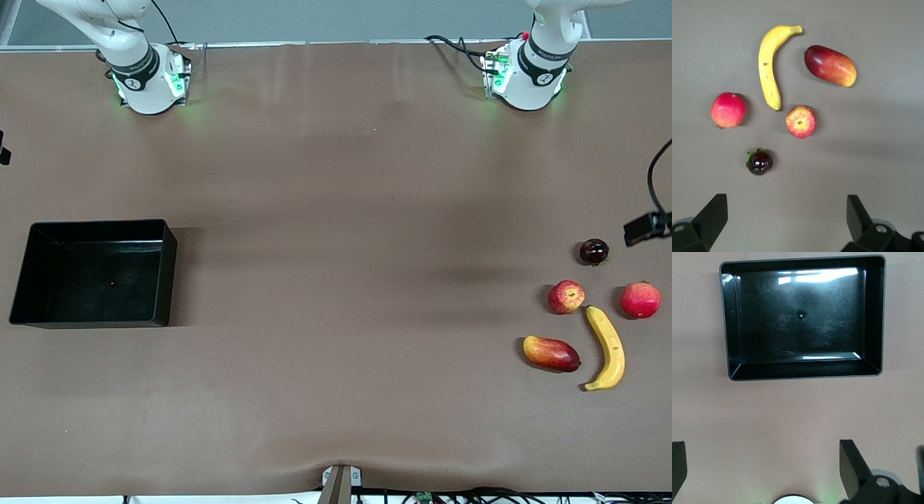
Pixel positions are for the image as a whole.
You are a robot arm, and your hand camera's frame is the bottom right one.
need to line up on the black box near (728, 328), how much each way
In its own frame, the gripper should go toward the black box near (728, 328) by 98mm left and 58mm up.
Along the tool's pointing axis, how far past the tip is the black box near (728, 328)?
Only counting the approach direction, the black box near (728, 328) is forward of the fingertip plane by 419mm.
